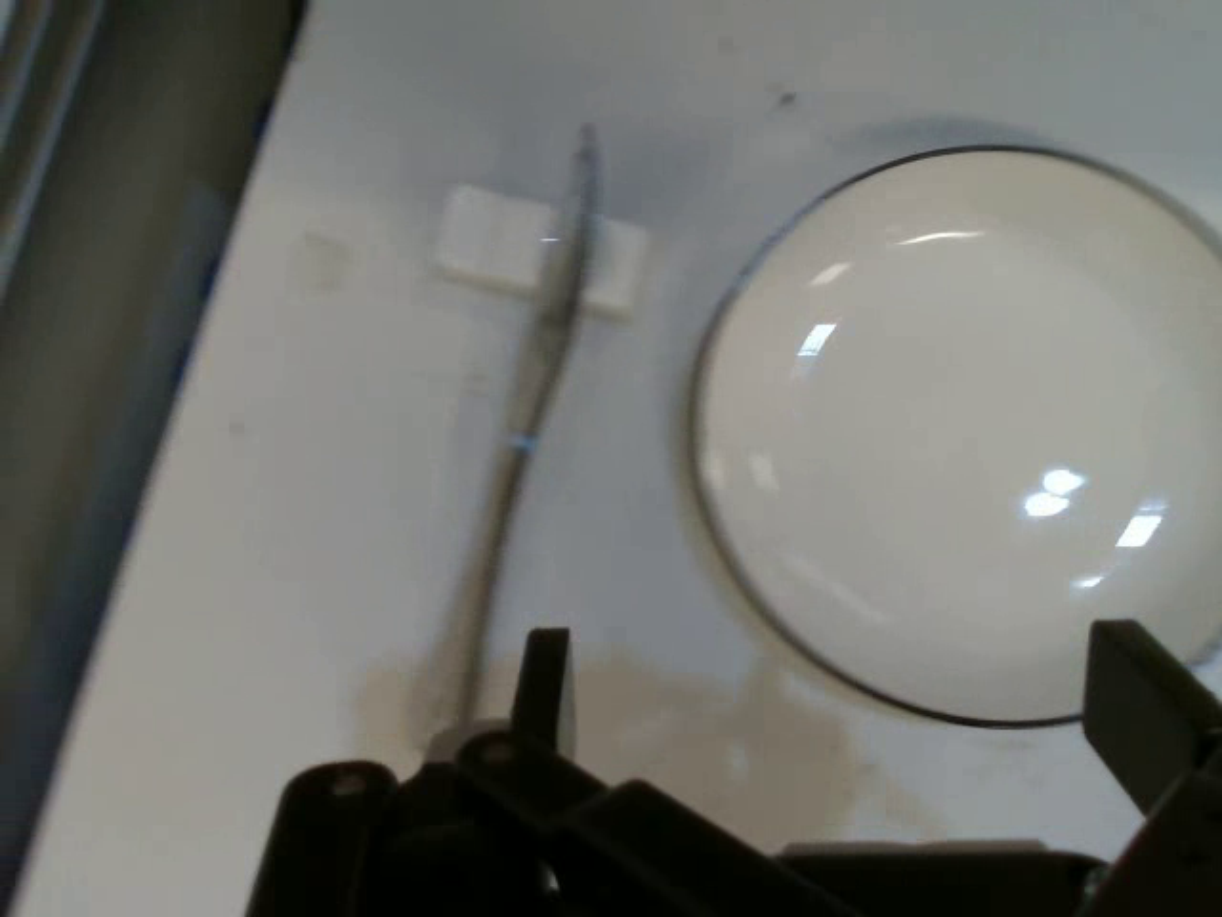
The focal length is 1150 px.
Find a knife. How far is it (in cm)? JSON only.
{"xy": [524, 409], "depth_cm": 41.7}
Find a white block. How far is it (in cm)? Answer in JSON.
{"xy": [503, 245], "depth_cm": 41.0}
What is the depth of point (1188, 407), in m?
0.378
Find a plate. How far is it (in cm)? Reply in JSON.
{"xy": [955, 421], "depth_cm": 39.2}
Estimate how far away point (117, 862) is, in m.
0.420
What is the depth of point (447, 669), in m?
0.410
